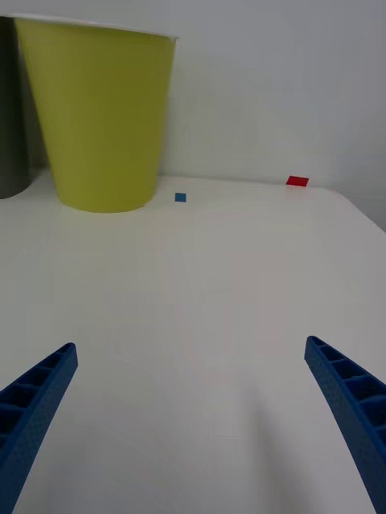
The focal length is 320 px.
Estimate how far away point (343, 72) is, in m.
0.53
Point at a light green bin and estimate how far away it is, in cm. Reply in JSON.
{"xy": [100, 120], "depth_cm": 38.7}
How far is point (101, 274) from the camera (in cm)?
34.3
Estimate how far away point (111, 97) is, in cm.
37.2
